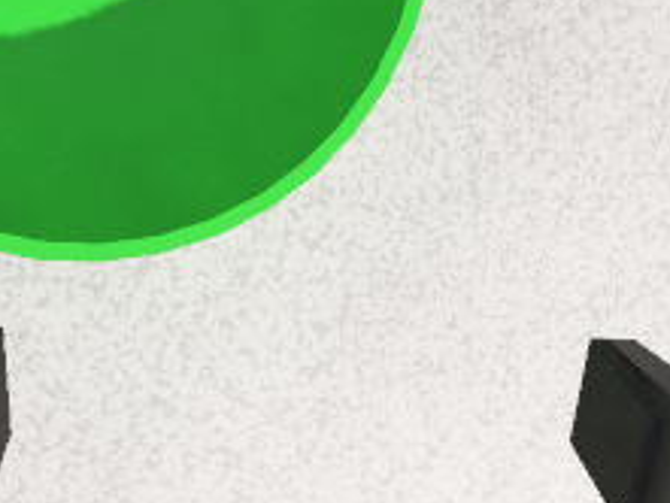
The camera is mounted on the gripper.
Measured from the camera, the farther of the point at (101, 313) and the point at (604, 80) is the point at (604, 80).
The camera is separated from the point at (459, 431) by 9 in.
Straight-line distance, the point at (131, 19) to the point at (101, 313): 2 in.
